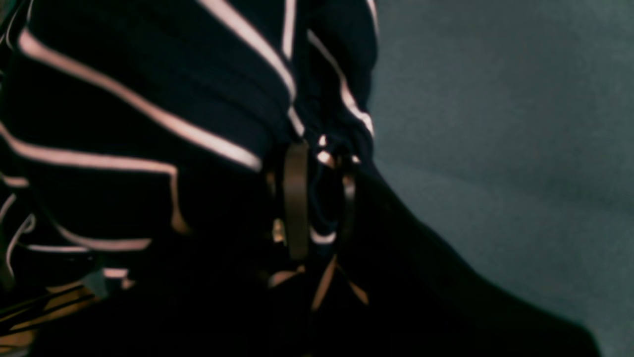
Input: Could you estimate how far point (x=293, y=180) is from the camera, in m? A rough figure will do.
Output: about 0.09 m
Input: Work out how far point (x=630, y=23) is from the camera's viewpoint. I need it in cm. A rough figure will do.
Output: about 11 cm
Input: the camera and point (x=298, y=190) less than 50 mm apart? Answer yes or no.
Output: no
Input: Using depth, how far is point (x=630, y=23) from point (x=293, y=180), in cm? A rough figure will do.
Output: about 15 cm
